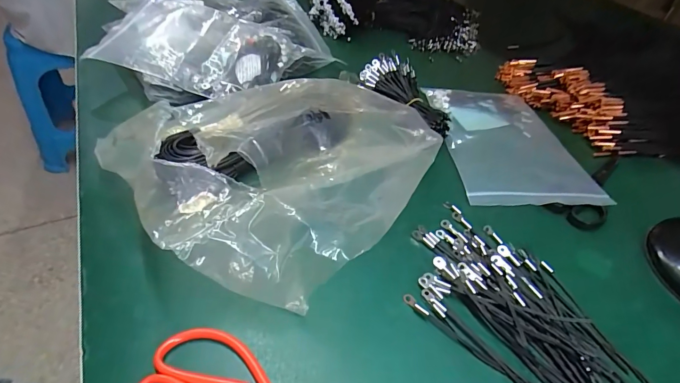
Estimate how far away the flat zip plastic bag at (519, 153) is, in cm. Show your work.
Edge pixels: (422, 89), (615, 204)
Physical size: about 28.2 cm
Size in the image = sqrt((615 - 422)^2 + (204 - 89)^2) = 225 px
Focal length: about 370 px
Distance from the camera = focal length * physical size / size in the image = 370 * 28.2 / 225 = 46.4 cm
